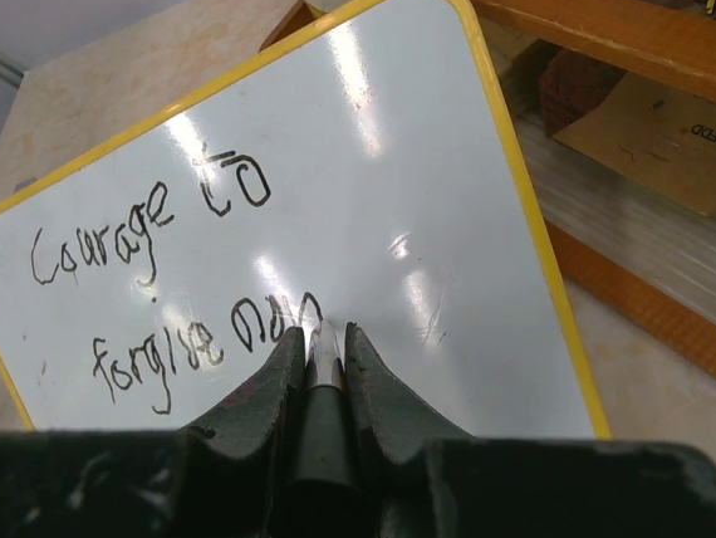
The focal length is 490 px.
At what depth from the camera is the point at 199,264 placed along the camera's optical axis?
0.248m

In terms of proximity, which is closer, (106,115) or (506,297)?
(506,297)

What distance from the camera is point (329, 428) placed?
0.090 m

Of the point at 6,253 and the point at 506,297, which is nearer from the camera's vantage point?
the point at 506,297

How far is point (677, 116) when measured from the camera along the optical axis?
23.0 centimetres

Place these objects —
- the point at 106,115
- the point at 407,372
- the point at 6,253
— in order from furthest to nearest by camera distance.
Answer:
the point at 106,115, the point at 6,253, the point at 407,372

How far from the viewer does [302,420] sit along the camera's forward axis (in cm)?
9.6

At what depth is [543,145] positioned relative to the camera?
0.326 metres

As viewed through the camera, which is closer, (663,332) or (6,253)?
(663,332)

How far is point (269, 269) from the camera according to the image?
235mm

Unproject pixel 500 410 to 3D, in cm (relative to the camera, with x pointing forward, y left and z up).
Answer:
(21.2, -6.1, -6.0)

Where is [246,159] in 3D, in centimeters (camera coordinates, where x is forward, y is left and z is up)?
(22.4, 5.1, 5.0)

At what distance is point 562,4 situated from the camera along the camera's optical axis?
17.7cm

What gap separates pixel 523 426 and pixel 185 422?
0.183m

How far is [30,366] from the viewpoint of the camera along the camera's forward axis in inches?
12.30

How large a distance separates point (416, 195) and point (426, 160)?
15 mm

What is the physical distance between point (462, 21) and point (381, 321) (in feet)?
0.406

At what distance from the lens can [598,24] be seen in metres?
0.167

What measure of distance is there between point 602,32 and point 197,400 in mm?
252

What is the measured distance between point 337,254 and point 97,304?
15.6 centimetres

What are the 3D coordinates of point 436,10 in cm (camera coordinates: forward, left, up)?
(18.2, -2.9, 9.6)

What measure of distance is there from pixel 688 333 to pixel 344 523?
233 mm

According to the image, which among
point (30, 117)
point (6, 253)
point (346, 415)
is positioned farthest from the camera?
point (30, 117)
